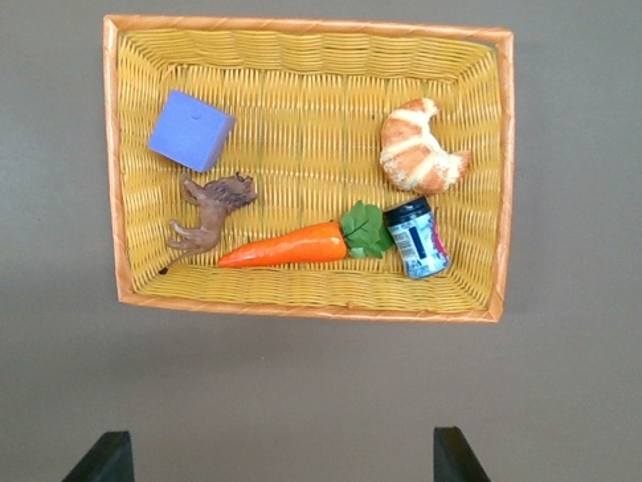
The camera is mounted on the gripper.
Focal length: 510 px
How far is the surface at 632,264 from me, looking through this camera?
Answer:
about 0.570 metres
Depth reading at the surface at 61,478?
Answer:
about 0.614 metres
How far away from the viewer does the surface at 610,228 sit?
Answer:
about 0.567 metres
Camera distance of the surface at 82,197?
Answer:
about 0.577 metres
